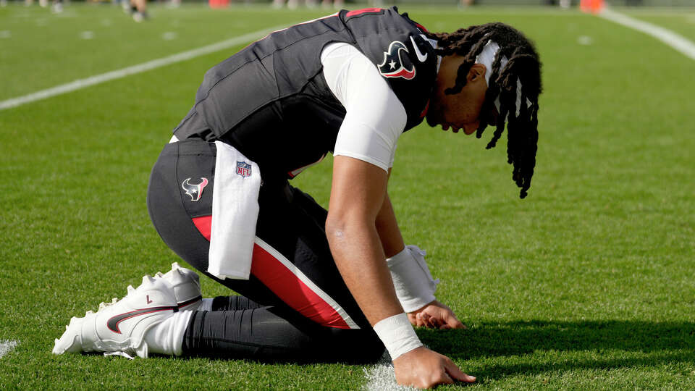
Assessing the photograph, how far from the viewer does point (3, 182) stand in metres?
5.16

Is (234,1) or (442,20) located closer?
(442,20)

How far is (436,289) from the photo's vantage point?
358 cm

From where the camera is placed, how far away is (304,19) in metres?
21.0

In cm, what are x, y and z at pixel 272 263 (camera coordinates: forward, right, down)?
(266, -25, 23)

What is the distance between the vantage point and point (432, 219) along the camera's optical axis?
4688 mm

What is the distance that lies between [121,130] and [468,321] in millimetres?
4534

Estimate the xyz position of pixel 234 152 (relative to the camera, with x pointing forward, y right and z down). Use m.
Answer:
(2.68, -0.39, -0.15)

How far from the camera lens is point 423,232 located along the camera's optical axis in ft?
14.6

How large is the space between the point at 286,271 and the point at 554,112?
240 inches

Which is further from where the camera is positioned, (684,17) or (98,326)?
(684,17)

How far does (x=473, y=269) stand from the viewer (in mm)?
3842

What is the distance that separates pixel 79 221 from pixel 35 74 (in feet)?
19.2

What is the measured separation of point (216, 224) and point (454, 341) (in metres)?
1.04

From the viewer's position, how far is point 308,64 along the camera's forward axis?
99.3 inches

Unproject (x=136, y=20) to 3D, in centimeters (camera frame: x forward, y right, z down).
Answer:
(1923, -516, -427)

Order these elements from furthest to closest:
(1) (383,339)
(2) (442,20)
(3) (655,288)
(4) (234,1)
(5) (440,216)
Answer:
(4) (234,1) → (2) (442,20) → (5) (440,216) → (3) (655,288) → (1) (383,339)

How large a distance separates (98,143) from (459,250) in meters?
3.50

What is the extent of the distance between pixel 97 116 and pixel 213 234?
5274mm

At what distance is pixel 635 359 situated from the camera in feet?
9.40

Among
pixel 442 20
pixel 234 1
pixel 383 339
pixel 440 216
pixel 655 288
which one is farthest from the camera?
pixel 234 1

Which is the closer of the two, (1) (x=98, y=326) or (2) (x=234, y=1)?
(1) (x=98, y=326)

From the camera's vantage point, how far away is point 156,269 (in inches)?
148
